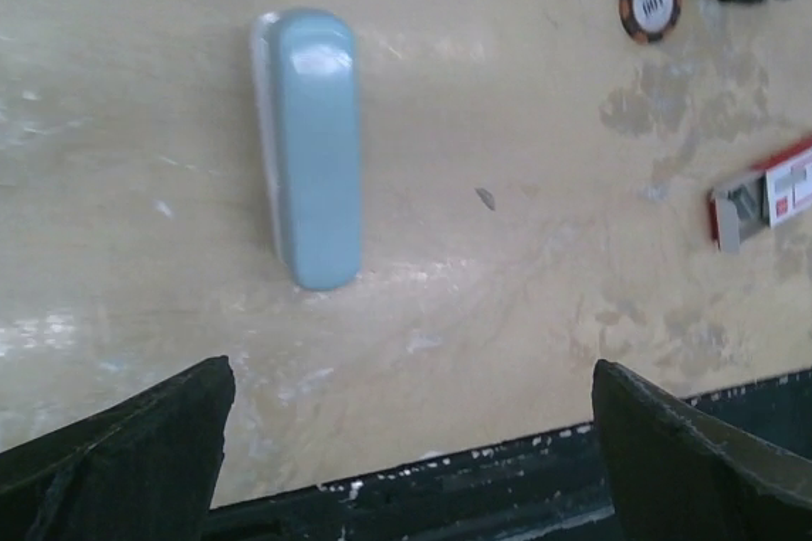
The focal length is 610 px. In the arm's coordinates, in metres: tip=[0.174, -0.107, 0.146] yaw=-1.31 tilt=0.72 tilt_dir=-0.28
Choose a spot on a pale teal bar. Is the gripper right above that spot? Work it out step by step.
Pale teal bar: at (310, 145)
Where the gripper would land: (314, 274)
Offset right in the image ~ -0.003 m
Offset up in the image ~ 0.051 m
Image right, in the arm's axes = (cos(yaw), sin(yaw)) = (cos(-1.31), sin(-1.31)) = (0.258, -0.966)
Image up, in the arm's axes = (-sin(yaw), cos(yaw)) = (0.966, 0.258)
Move = offset right * image right + offset up * image up = -0.003 * (0.258, -0.966) + 0.051 * (0.966, 0.258) = (0.048, 0.016) m
Target = tip + move = (0.174, -0.107) + (0.048, 0.016) = (0.222, -0.091) m
Length of the move = sqrt(0.048**2 + 0.016**2) = 0.051 m
Lined up (within 0.02 m)? 0.051 >= 0.02, so no
